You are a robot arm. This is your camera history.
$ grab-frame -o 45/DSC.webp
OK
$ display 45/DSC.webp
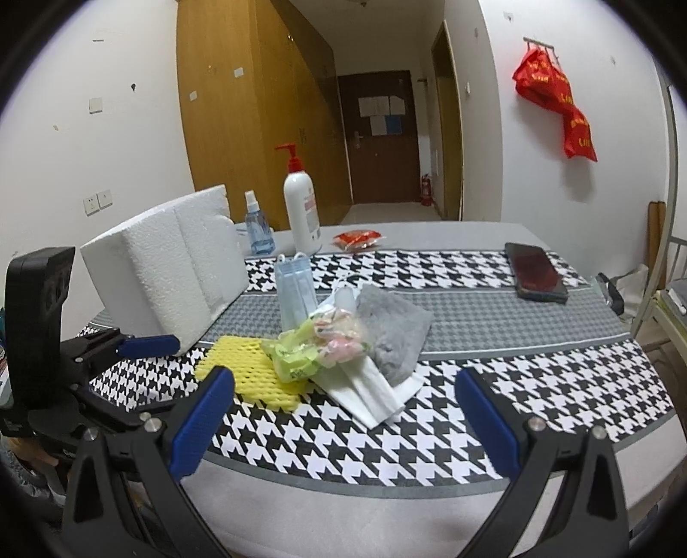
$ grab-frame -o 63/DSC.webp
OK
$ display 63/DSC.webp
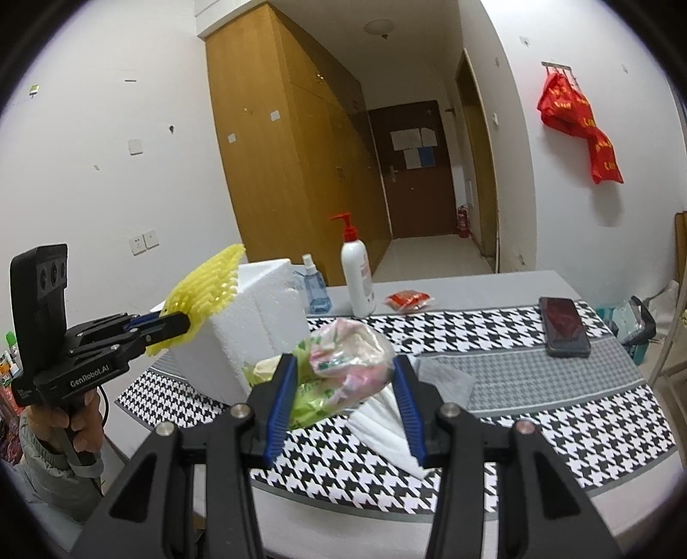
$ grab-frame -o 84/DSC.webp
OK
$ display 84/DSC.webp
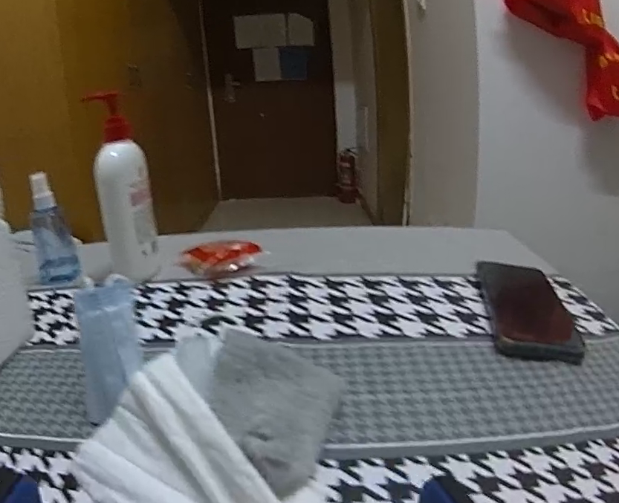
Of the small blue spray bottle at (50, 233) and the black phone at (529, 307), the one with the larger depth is the small blue spray bottle.
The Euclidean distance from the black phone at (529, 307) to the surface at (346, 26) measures 3.78 metres.
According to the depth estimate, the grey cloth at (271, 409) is 0.21 metres from the camera.
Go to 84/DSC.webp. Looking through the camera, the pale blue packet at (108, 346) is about 0.23 metres away.
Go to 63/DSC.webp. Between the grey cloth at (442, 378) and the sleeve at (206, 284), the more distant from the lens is the grey cloth.
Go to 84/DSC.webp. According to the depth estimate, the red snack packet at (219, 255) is 0.44 metres from the camera.
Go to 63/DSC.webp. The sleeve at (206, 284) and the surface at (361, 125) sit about 3.45 metres from each other.
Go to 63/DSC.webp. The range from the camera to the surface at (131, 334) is 0.14 metres.
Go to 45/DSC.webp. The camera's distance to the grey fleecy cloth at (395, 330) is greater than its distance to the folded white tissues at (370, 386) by 0.04 metres.
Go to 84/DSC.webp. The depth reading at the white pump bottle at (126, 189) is 0.41 metres.
